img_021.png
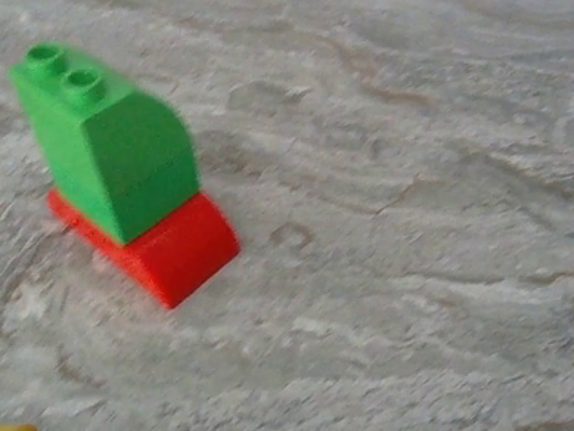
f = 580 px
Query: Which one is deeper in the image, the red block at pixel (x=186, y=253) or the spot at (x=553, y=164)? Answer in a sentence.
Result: Ranking the spot at (x=553, y=164) and the red block at pixel (x=186, y=253) by depth, the farther comes out as the spot at (x=553, y=164).
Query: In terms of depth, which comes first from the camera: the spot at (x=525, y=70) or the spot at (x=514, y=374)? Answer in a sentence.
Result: Comparing the spot at (x=525, y=70) with the spot at (x=514, y=374), the nearer to the camera is the spot at (x=514, y=374).
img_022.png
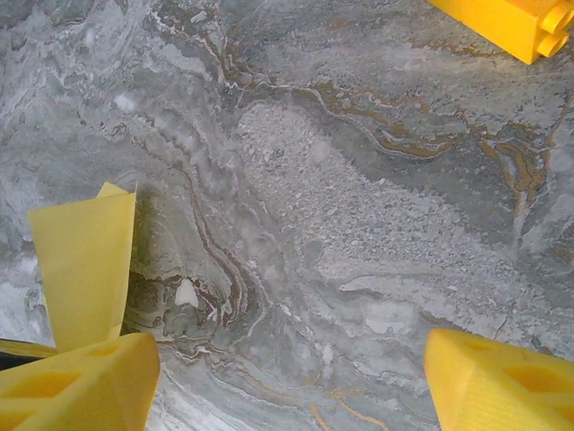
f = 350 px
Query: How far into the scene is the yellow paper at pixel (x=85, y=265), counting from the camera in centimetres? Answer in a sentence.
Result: Along the camera's viewing axis, the yellow paper at pixel (x=85, y=265) is 24.6 cm out.
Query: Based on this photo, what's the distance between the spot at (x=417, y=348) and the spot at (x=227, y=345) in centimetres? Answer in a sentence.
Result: The Euclidean distance from the spot at (x=417, y=348) to the spot at (x=227, y=345) measures 10.9 cm.
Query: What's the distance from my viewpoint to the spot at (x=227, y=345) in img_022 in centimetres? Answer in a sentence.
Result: The picture puts the spot at (x=227, y=345) in img_022 at a depth of 20.8 cm.
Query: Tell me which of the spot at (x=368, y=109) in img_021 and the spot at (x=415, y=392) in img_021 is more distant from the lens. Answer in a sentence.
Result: For the spot at (x=368, y=109) in img_021 versus the spot at (x=415, y=392) in img_021, the deeper object is the spot at (x=368, y=109) in img_021.
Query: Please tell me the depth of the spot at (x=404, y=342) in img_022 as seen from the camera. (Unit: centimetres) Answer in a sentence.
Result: Measured from the camera, the spot at (x=404, y=342) in img_022 is 15.7 cm away.
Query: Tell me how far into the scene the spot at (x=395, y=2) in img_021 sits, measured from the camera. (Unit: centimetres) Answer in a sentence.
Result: The camera is separated from the spot at (x=395, y=2) in img_021 by 30.7 cm.
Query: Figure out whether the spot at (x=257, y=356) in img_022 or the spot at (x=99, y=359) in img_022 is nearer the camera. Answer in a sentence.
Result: Depth-wise, of the spot at (x=99, y=359) in img_022 and the spot at (x=257, y=356) in img_022, the nearer is the spot at (x=99, y=359) in img_022.
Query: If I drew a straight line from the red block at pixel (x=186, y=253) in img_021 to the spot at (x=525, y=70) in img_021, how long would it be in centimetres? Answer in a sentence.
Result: Measured in 3D, the distance from the red block at pixel (x=186, y=253) in img_021 to the spot at (x=525, y=70) in img_021 is 18.6 cm.
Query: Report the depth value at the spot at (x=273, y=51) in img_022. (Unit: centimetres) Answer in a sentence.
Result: The spot at (x=273, y=51) in img_022 sits 22.0 cm from the camera.
